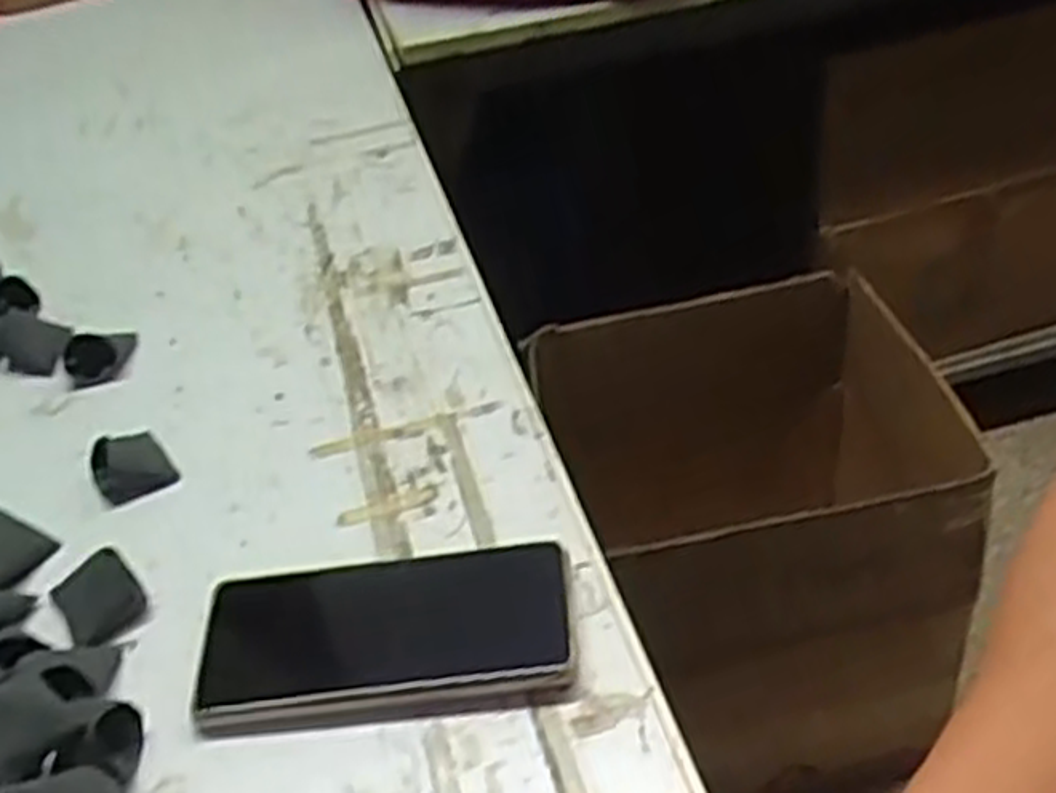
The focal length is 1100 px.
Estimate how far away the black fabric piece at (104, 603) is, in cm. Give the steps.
Opposite edges: (65, 621), (134, 575)
Real size across the view: about 3.8 cm
Size in pixels = sqrt((134 - 65)^2 + (621 - 575)^2) = 83 px
Distance from the camera = focal length * real size / size in pixels = 1100 * 3.8 / 83 = 50.4 cm
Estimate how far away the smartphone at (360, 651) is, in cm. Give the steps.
Opposite edges: (201, 661), (570, 612)
Real size across the view: about 16.1 cm
Size in pixels = sqrt((570 - 201)^2 + (661 - 612)^2) = 372 px
Distance from the camera = focal length * real size / size in pixels = 1100 * 16.1 / 372 = 47.6 cm
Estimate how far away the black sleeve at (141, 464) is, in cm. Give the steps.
Opposite edges: (93, 480), (165, 452)
Real size across the view: about 4.1 cm
Size in pixels = sqrt((165 - 93)^2 + (480 - 452)^2) = 77 px
Distance from the camera = focal length * real size / size in pixels = 1100 * 4.1 / 77 = 58.6 cm
